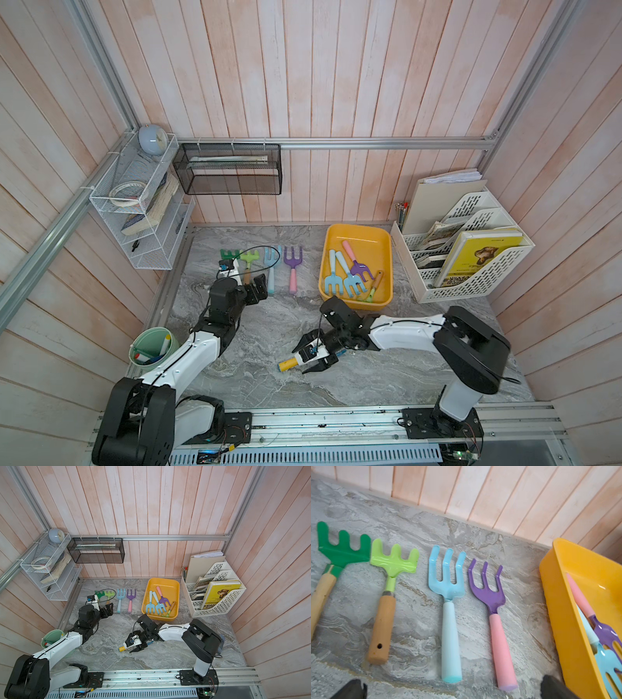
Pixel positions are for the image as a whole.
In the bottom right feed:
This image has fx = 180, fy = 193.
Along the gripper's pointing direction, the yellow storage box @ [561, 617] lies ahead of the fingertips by 19.0 centimeters.
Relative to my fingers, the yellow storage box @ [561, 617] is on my right.
